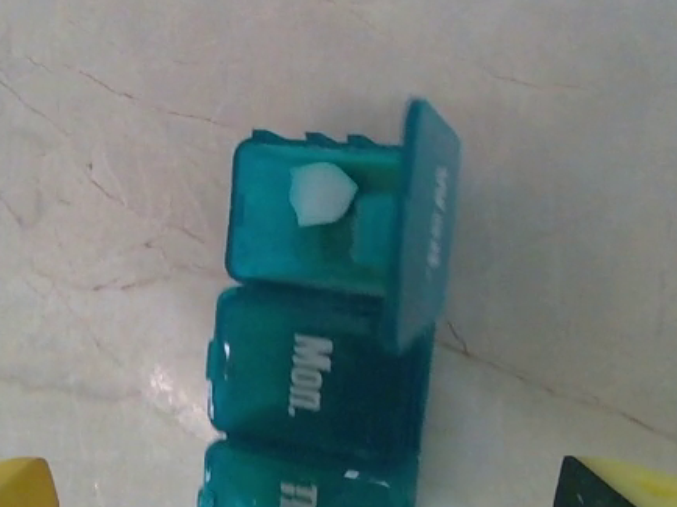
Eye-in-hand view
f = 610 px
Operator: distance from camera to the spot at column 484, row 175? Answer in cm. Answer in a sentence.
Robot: The spot at column 484, row 175 is at a depth of 12.2 cm.
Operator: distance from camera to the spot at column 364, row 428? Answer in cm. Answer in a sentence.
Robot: The spot at column 364, row 428 is at a depth of 10.7 cm.
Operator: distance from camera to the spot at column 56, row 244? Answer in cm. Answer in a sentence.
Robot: The spot at column 56, row 244 is at a depth of 15.0 cm.
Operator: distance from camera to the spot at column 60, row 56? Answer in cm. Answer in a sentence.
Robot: The spot at column 60, row 56 is at a depth of 14.8 cm.
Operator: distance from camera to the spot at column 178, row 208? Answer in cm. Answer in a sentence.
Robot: The spot at column 178, row 208 is at a depth of 14.1 cm.
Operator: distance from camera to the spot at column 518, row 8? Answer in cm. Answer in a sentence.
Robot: The spot at column 518, row 8 is at a depth of 11.9 cm.
